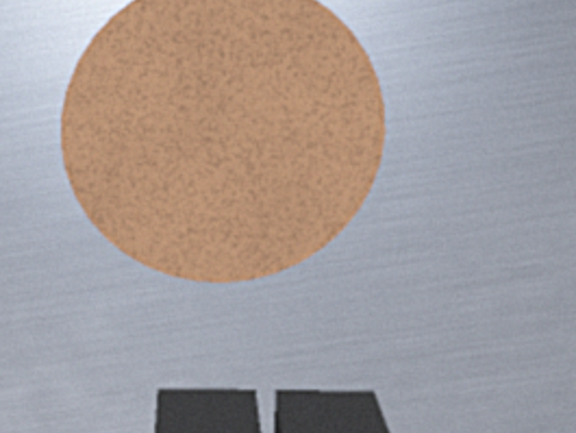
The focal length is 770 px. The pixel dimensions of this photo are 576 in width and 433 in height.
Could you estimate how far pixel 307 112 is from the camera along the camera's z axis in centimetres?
23.9

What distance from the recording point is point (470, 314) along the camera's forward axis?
283mm

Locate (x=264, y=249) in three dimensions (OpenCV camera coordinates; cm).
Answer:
(-0.9, 1.0, 25.7)

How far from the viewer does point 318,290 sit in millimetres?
271

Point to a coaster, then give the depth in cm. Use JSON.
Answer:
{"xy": [222, 127], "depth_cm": 23.7}

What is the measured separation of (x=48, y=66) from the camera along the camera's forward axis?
0.224 m

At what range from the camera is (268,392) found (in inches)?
11.24

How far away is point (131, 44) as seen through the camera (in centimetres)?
22.1

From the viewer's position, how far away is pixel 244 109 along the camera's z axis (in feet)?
0.772

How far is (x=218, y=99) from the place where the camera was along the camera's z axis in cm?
23.3
